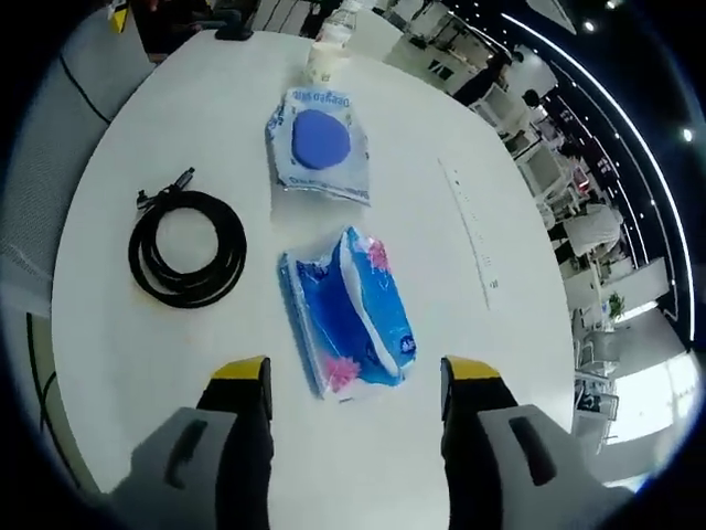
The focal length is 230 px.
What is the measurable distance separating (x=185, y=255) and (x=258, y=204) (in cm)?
8.6

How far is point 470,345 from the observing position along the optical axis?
269 millimetres

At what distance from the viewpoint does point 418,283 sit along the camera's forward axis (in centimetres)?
26.2

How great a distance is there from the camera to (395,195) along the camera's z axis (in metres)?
0.296

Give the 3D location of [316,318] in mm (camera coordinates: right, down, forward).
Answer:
(-33, 46, 182)

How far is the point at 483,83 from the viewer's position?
6.669 feet

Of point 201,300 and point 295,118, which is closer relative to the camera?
point 201,300

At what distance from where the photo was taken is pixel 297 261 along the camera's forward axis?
0.196 metres

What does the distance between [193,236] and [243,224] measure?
0.049m

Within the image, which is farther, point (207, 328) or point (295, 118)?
point (295, 118)

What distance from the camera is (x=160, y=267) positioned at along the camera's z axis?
0.454 ft

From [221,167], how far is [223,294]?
0.136m

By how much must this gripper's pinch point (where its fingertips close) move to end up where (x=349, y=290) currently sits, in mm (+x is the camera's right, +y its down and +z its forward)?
(-17, -34, 42)

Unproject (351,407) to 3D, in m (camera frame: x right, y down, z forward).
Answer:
(-0.005, 0.131, 0.179)

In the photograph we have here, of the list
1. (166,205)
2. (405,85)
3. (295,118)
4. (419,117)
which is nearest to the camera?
(166,205)

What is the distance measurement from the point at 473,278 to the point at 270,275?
0.279 meters

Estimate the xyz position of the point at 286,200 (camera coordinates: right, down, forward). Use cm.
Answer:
(-7.1, -6.2, 22.3)

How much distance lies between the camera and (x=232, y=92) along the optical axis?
0.240 metres

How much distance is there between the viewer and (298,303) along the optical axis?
184mm

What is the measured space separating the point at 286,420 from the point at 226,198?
0.207m

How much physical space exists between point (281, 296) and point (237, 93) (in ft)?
1.003

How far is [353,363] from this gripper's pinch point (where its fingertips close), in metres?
0.057

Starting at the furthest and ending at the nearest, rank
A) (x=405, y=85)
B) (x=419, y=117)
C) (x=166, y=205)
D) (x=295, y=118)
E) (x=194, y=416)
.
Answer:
(x=405, y=85) → (x=419, y=117) → (x=295, y=118) → (x=166, y=205) → (x=194, y=416)

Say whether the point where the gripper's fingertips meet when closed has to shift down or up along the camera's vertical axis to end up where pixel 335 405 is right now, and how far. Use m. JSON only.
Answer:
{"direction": "down", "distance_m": 0.070}

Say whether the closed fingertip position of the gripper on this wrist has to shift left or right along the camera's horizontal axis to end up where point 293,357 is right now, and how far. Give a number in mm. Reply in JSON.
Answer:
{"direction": "left", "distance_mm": 63}

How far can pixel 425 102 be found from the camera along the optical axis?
1.659 feet
